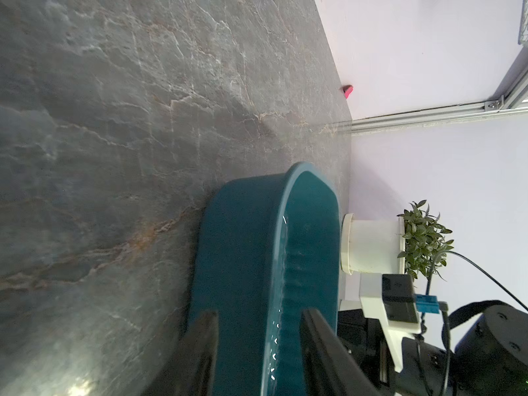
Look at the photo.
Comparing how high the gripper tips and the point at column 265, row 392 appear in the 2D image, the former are higher.
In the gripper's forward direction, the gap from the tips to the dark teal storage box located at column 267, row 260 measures 2 centimeters.
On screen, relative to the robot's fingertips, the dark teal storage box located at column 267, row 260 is higher.
